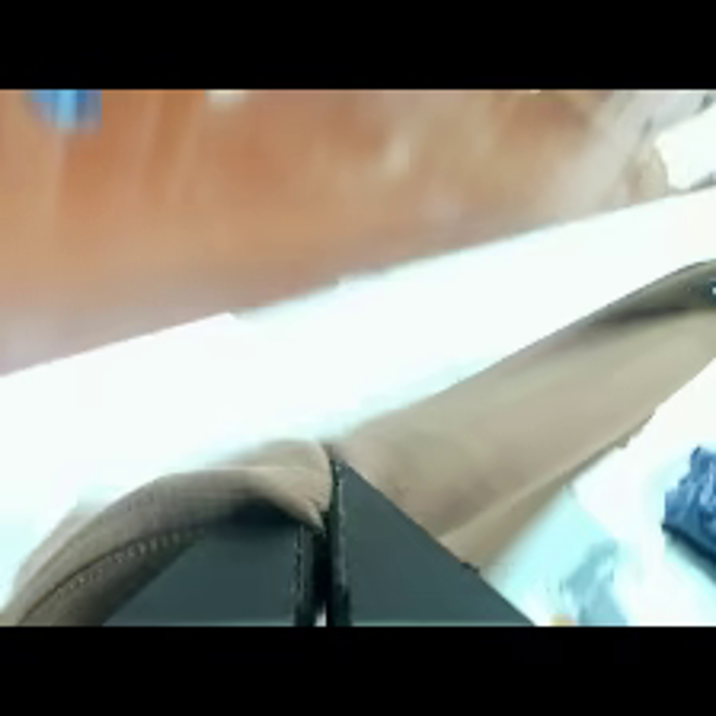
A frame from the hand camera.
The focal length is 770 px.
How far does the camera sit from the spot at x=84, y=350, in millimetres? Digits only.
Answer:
805
